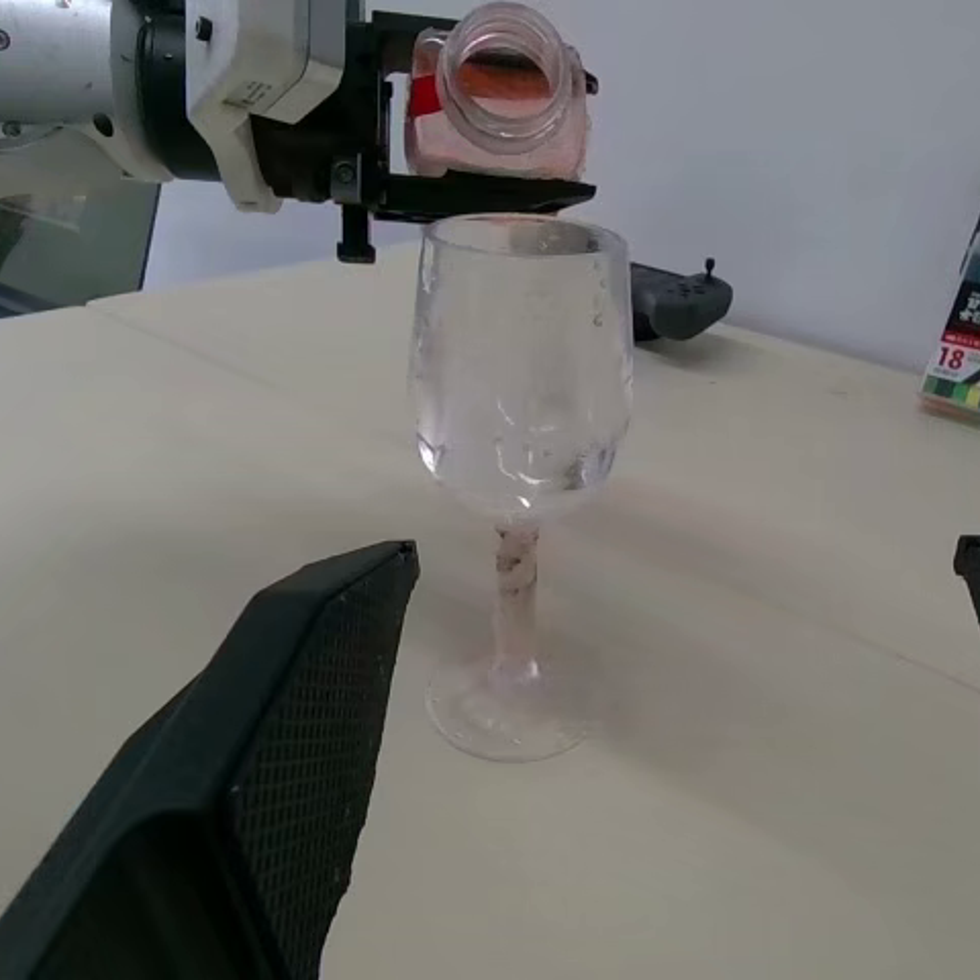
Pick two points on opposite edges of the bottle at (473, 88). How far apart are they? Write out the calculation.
True span ≈ 5.7 cm
Endpoints: (410, 87), (584, 92)
Span in the image = √((584 - 410)² + (92 - 87)²) = 174 px
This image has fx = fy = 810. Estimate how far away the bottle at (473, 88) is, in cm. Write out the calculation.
Distance from the camera = focal length × true span / span in the image = 810 × 5.7 / 174 = 26.5 cm
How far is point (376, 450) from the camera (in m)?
0.471
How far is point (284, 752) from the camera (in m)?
0.065
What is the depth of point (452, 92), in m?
0.257
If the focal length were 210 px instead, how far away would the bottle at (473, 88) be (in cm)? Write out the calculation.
Distance from the camera = focal length × true span / span in the image = 210 × 5.7 / 174 = 6.9 cm
